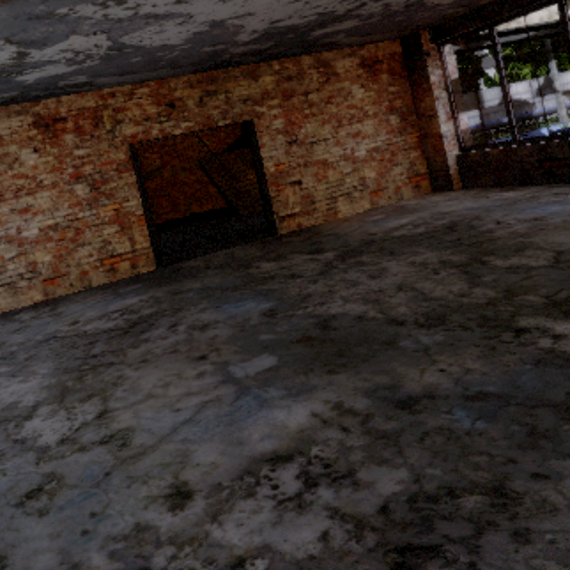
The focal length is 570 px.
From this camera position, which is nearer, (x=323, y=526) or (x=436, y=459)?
(x=323, y=526)

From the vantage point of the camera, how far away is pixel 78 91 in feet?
27.6

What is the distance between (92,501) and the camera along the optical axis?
120 inches

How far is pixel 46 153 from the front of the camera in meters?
8.51

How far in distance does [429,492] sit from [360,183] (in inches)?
359

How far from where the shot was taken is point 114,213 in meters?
9.17

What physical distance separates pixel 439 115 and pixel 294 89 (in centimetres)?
294

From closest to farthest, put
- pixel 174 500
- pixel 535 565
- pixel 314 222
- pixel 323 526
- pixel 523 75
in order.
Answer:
pixel 535 565
pixel 323 526
pixel 174 500
pixel 314 222
pixel 523 75

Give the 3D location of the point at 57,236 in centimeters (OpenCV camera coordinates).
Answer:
(-372, -80, 878)

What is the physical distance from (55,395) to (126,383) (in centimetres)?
61

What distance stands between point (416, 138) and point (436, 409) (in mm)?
9383

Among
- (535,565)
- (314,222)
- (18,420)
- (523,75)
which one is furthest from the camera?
(523,75)

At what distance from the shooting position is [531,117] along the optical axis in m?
44.0

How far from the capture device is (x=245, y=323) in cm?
561

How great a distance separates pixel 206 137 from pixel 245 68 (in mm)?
9318

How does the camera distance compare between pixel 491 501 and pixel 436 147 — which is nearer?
pixel 491 501

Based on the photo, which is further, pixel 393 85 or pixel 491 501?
pixel 393 85

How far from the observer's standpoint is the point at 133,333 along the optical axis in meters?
5.97

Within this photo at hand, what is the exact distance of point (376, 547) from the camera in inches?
97.1

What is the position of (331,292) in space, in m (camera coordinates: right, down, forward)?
(0.43, 0.03, 6.08)

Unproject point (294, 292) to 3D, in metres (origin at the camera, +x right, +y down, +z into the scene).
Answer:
(0.06, 0.03, 6.36)

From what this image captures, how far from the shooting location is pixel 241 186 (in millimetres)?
16346

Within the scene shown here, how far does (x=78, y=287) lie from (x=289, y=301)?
4559 millimetres
